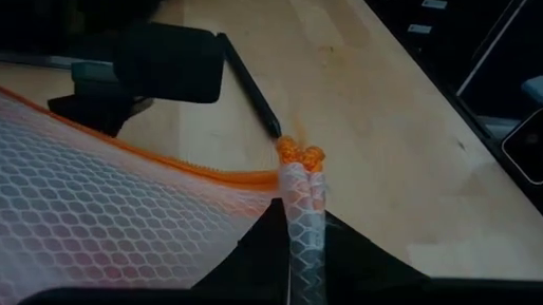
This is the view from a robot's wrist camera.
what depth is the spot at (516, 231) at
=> 22.8 cm.
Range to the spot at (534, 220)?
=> 23.9 cm.
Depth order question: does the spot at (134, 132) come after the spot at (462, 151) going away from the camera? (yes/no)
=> No.
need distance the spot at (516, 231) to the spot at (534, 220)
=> 2.3 cm.
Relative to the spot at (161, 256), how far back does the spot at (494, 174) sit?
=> 11.0 cm.
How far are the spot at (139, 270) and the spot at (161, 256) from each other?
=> 1.1 cm.
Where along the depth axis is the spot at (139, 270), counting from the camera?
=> 15.2 cm.
